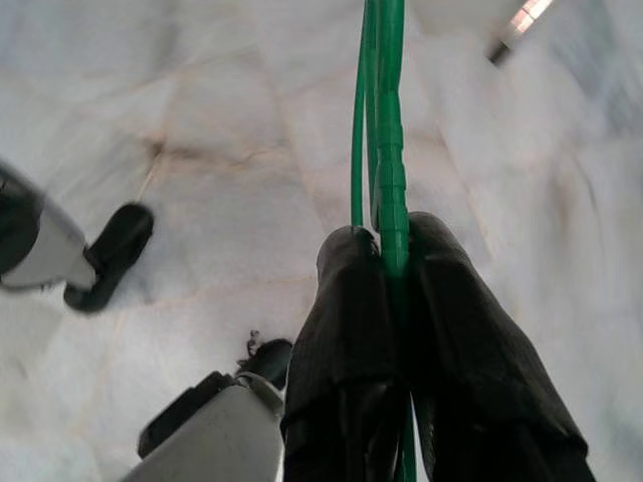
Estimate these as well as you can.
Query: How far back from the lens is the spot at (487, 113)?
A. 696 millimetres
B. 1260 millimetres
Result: A
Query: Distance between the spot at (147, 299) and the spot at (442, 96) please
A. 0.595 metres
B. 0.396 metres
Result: A
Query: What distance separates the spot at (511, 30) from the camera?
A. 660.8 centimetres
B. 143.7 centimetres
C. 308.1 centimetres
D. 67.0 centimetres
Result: D
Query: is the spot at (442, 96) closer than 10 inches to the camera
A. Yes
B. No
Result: B
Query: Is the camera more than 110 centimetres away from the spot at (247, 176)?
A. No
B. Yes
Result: A
